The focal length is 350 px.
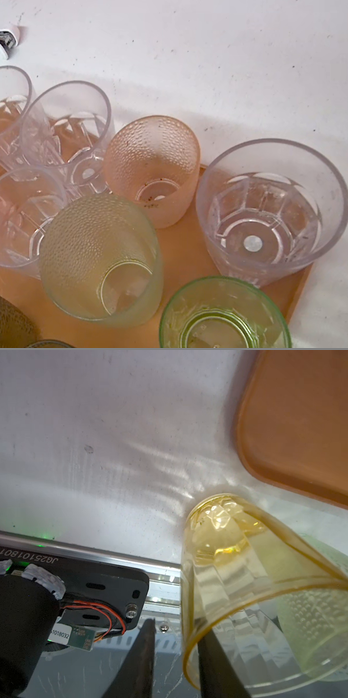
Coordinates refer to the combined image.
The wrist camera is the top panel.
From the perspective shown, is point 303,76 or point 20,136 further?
point 303,76

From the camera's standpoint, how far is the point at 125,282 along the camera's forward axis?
12.55 inches

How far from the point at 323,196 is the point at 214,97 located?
169 millimetres

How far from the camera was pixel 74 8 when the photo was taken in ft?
1.636

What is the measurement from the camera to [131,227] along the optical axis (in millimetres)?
253

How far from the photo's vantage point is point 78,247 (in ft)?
0.839

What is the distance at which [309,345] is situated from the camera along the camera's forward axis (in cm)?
29.6

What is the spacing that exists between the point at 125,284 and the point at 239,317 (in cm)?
9.6

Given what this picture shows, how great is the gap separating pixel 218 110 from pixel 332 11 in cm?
13.9

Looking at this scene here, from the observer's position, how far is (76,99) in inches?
12.77

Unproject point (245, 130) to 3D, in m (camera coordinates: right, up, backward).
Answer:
(0.060, 0.036, -0.385)

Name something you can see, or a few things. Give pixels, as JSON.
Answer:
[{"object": "green glass", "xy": [222, 344]}, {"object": "tall frosted glass", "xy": [100, 257]}]

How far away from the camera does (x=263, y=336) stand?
0.269 m

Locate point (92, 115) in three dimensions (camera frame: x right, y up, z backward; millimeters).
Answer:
(-76, 50, -330)

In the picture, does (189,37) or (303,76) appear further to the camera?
(189,37)

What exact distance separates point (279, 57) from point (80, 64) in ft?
0.710

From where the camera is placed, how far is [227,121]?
1.286ft

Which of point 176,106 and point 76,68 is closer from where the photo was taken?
point 176,106
